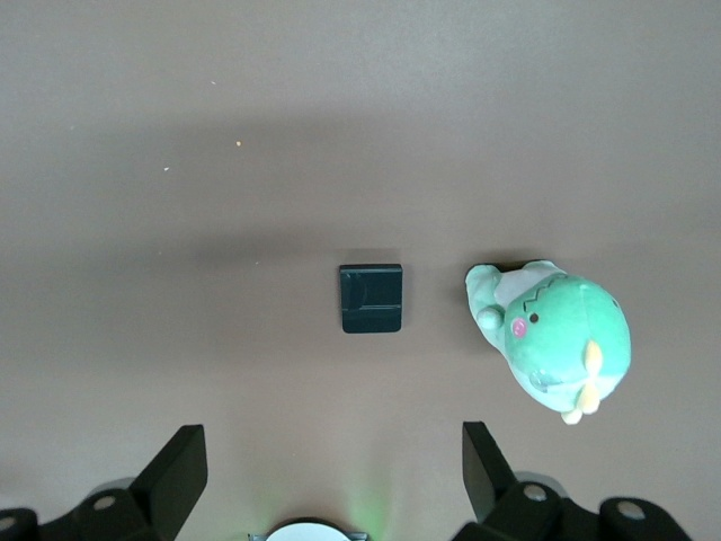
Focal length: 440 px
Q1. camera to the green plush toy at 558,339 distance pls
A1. Around 34.8 centimetres.

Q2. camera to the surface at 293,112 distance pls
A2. Around 43.5 centimetres.

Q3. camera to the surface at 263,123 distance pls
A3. Around 43.9 centimetres.

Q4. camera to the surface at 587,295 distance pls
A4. Around 34.7 centimetres.

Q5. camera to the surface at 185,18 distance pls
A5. Around 40.2 centimetres.

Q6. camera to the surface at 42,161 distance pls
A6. Around 45.2 centimetres.

